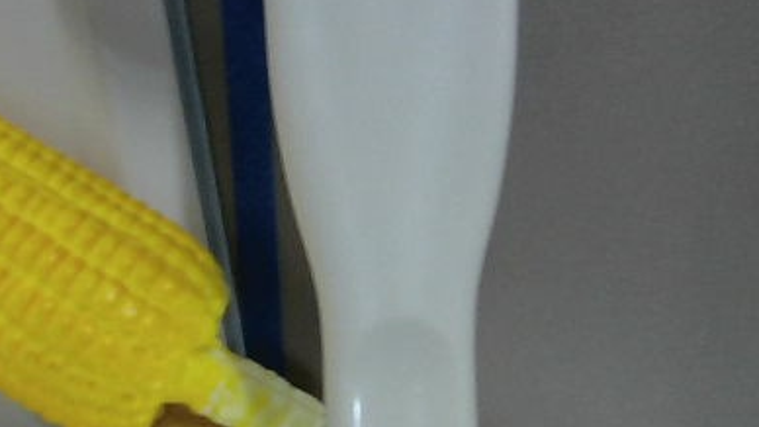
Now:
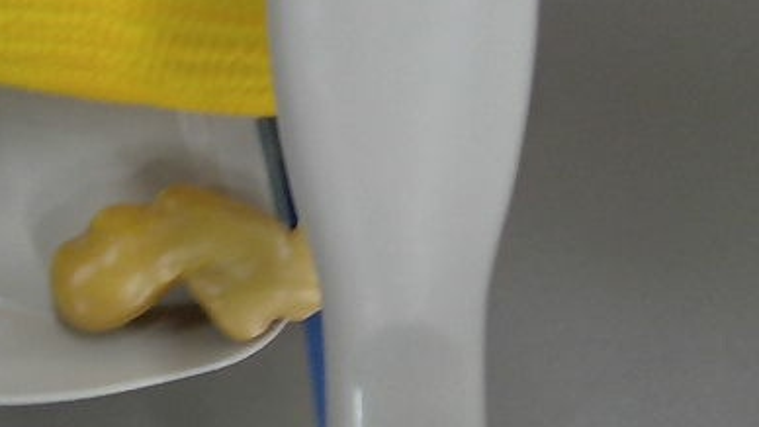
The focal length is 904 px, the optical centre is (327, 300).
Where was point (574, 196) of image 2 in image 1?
[681, 360]
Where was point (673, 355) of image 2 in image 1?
out of view
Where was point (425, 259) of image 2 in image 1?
moved
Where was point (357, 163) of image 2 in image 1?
moved
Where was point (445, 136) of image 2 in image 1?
moved
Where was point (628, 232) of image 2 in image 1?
out of view
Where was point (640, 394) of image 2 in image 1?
out of view
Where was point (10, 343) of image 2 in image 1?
out of view
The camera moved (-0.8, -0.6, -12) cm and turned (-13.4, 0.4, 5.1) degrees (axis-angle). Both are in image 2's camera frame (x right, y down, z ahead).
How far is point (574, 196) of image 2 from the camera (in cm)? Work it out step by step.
Match in image 1: (681, 360)
Lens distortion: small
Without the rotation = (681, 360) rotated by (13.4, -0.4, -5.1) degrees = (674, 115)
Shift in x = 674 - 574 = 100 px
Pixels from centre = 674 - 327 = 347 px
Depth = (focal length * move right - pixels from centre * move ahead) / shift = (904 * (-0.8) - 347 * (-12)) / 100 = (-723.2 - (-4164)) / 100 = 3440.8 / 100 = 34.4 cm
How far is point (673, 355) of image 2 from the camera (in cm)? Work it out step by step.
Match in image 1: out of view, so can't triangulate
Depth ~ 37.7 cm
